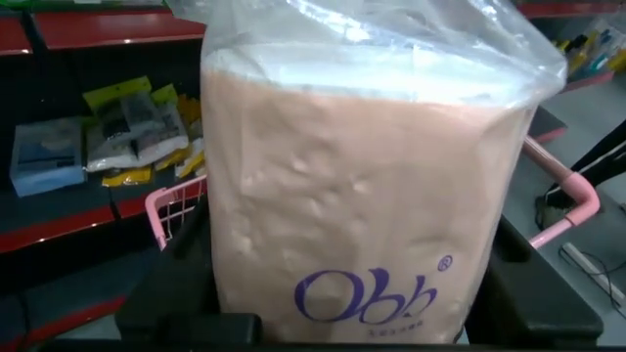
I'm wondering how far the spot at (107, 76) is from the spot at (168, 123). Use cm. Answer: 18.8 cm
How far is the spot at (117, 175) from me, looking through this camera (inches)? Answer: 29.4 in
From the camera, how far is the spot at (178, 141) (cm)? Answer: 77.2 cm
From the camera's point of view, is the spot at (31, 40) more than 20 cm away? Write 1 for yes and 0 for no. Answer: 1
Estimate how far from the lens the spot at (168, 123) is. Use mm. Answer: 800 mm
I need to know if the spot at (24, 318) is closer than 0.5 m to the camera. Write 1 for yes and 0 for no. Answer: 0
